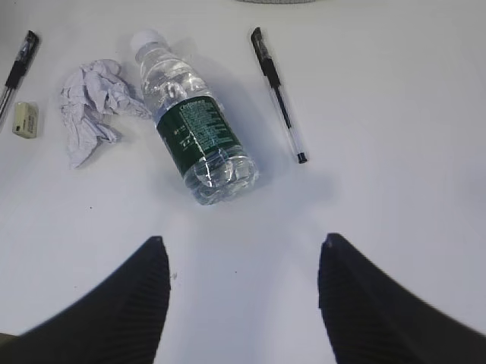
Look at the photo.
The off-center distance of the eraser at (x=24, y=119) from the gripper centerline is 21.0 cm left.
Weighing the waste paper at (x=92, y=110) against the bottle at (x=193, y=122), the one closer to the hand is the bottle.
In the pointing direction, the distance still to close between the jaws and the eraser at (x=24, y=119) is 26.8 cm.
